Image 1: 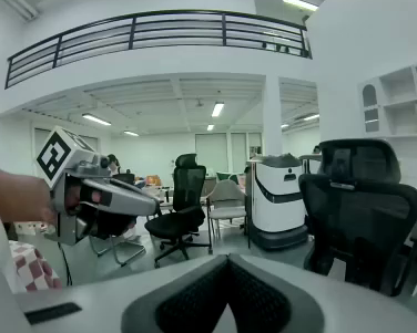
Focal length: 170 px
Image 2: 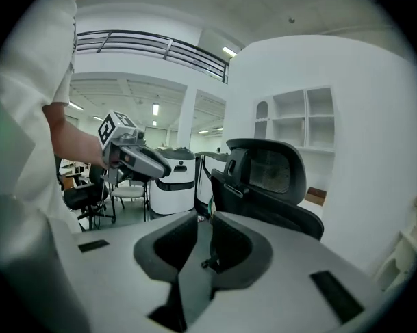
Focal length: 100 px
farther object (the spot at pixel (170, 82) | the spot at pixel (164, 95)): The spot at pixel (164, 95).
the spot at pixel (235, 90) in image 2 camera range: 1.93 meters.
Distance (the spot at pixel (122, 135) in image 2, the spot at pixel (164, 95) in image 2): 3.44 meters.
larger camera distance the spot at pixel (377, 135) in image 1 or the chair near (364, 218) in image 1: The spot at pixel (377, 135) in image 1.
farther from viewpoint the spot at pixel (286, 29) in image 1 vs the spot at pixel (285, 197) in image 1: The spot at pixel (286, 29) in image 1.
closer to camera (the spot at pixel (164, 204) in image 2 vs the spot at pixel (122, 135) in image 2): The spot at pixel (122, 135) in image 2.
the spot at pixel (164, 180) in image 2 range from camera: 1.16 meters.
